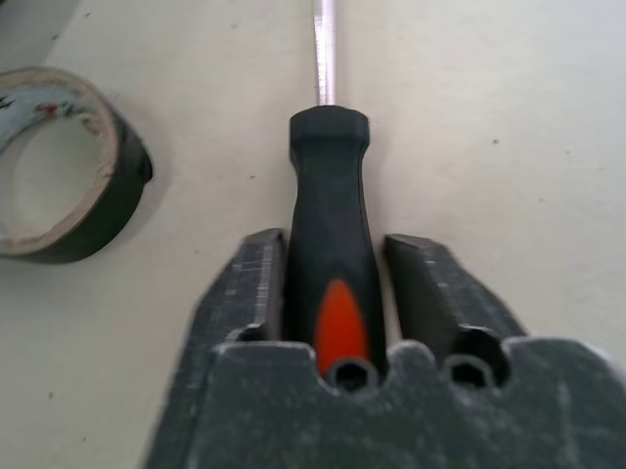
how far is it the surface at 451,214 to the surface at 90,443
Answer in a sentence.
It comes to 0.115 m.

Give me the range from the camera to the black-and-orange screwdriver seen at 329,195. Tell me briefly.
Estimated at 0.095 m.

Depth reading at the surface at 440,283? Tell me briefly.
About 0.072 m from the camera.

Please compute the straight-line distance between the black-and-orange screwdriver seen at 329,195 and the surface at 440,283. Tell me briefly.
Just about 0.035 m.

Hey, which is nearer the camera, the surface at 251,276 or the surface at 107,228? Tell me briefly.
Should be the surface at 251,276.

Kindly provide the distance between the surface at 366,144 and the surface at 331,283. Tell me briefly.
Looks like 0.039 m.

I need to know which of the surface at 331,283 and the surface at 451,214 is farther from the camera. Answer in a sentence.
The surface at 451,214 is further away.

